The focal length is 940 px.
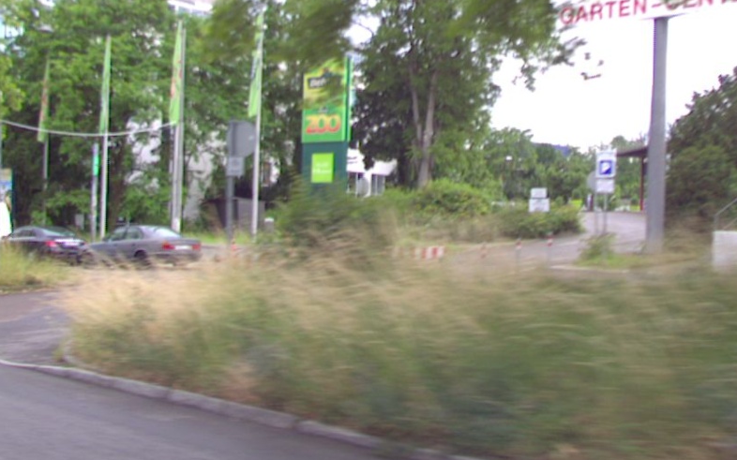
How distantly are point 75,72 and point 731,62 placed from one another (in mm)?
27678

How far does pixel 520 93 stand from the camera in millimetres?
52669

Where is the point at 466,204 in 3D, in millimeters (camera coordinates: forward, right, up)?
(39923, 4214, 1042)

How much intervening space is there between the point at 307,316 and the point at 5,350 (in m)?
6.41

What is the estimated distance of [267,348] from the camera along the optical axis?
7.94 metres

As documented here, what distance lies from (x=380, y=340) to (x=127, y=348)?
3.45 metres

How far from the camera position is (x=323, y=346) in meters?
7.87

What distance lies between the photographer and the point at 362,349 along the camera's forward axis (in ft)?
24.7

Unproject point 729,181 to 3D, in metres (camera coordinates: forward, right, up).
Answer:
(29.23, 11.47, 1.50)

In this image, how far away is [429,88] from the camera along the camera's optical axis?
56244mm

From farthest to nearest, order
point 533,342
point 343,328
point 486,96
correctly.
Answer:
point 486,96 → point 343,328 → point 533,342

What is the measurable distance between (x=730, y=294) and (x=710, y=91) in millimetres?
28583

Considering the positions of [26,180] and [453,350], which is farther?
[26,180]

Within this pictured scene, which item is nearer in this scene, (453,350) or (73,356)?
(453,350)

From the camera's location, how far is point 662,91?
2772 centimetres

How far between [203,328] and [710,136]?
27.7 metres

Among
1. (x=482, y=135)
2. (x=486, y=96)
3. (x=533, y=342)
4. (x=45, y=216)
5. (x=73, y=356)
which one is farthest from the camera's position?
(x=482, y=135)

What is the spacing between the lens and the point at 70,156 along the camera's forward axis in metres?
44.4

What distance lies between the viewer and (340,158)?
33.0 m

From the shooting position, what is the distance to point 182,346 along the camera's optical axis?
8920mm

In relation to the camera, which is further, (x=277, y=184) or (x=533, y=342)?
(x=277, y=184)

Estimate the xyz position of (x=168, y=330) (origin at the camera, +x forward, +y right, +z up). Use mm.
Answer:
(9434, -1995, -973)

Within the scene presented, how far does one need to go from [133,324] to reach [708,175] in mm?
23297
